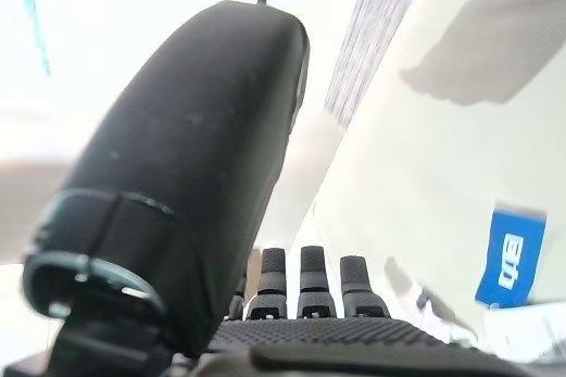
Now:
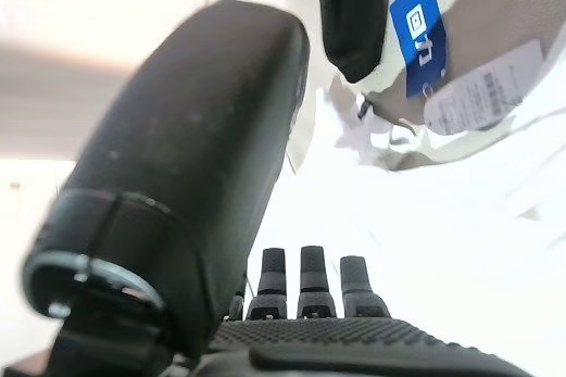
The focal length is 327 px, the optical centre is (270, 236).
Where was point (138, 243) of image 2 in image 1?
on the gripper
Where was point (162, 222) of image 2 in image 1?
on the gripper
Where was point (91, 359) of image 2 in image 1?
on the gripper
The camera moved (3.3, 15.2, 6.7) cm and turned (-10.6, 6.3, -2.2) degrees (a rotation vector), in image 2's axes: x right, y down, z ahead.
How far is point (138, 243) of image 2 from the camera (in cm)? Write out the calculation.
Same point in image 1: it moves with the camera, so can't triangulate
Depth by eye: about 5.0 cm
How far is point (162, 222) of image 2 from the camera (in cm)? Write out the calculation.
Same point in image 1: it moves with the camera, so can't triangulate
Depth by eye: about 5.3 cm
